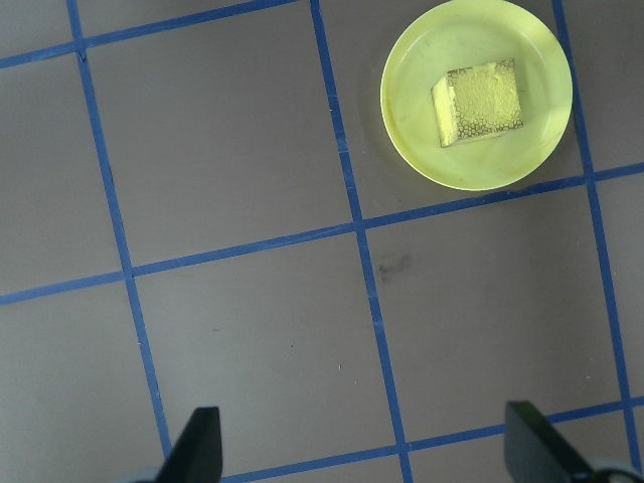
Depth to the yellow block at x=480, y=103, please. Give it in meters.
0.403 m.

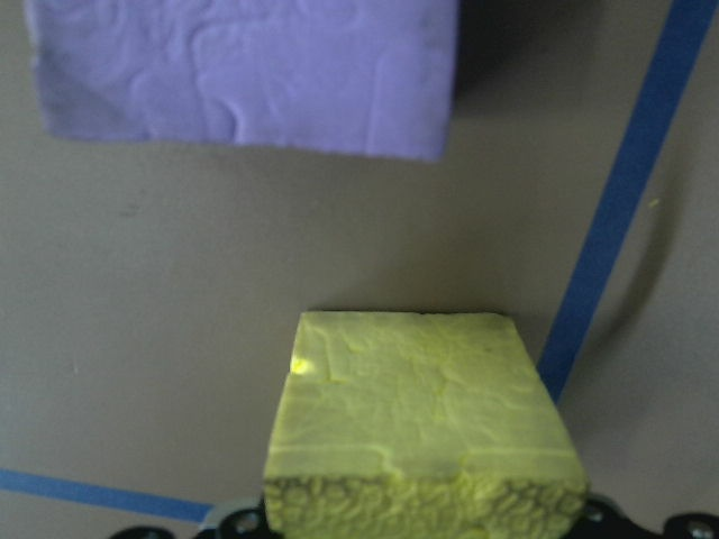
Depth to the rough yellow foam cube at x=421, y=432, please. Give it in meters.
0.102 m.

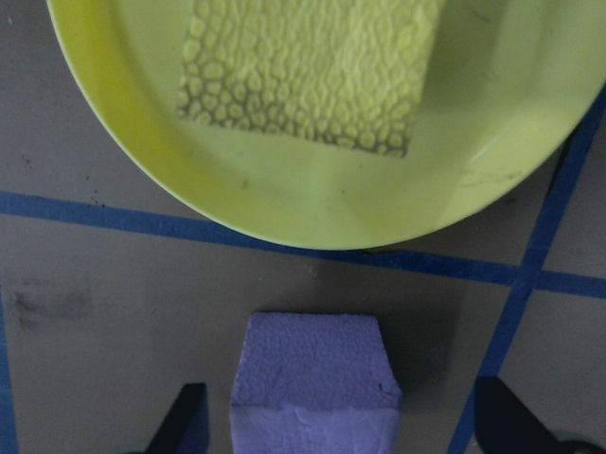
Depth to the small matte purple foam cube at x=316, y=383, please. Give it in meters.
0.159 m.

